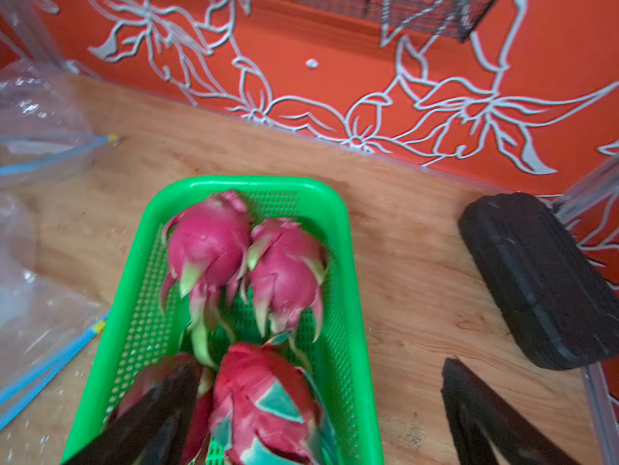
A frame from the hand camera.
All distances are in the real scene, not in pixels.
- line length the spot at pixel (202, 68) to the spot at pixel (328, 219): 43.9 cm.
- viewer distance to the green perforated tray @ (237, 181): 37.9 cm.
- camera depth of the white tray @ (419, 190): Not in frame.
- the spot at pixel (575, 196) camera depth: 51.1 cm.
